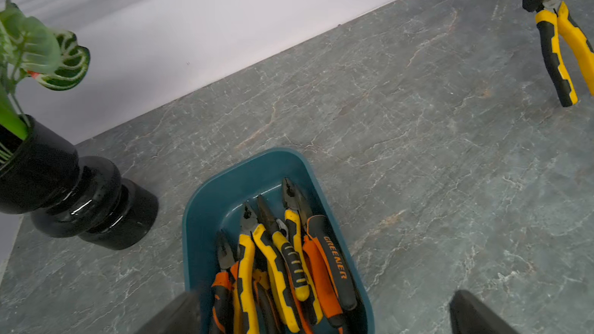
axial distance tip to the round-cornered teal plastic box at (204, 212) - 206 mm
left/right shift for the round-cornered teal plastic box at (204, 212) - 149 mm to the left
